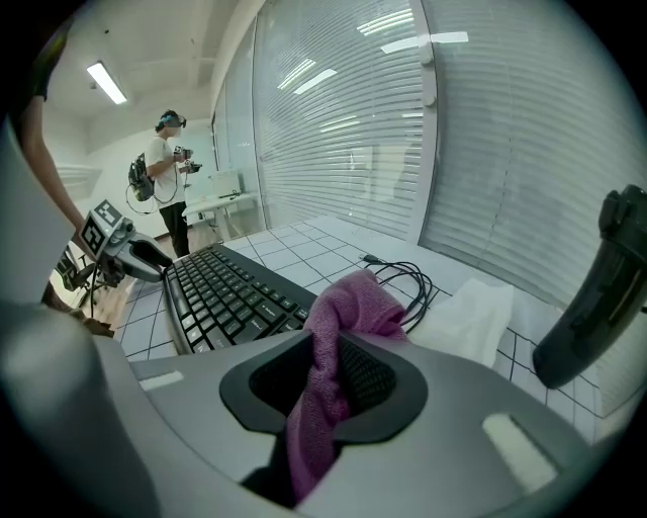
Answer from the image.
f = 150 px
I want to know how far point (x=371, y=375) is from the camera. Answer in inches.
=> 2.7 in or so.
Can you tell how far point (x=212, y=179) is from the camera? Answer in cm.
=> The camera is 120.2 cm from point (x=212, y=179).
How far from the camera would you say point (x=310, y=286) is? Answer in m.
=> The depth is 0.227 m.
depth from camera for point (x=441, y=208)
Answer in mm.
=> Maybe 300 mm.
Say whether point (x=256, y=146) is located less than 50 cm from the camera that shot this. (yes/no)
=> no
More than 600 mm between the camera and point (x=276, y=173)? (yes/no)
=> yes
